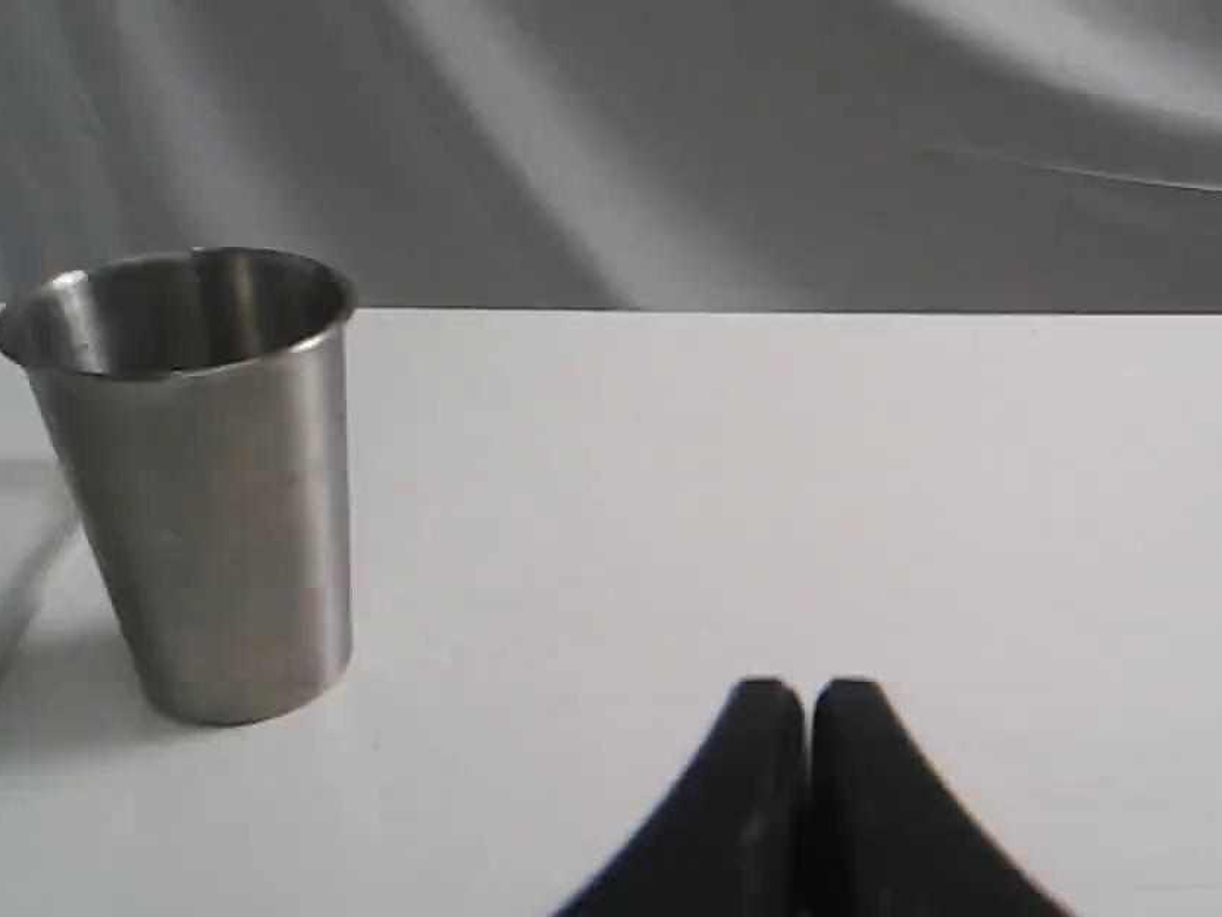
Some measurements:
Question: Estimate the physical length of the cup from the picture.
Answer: approx. 133 millimetres

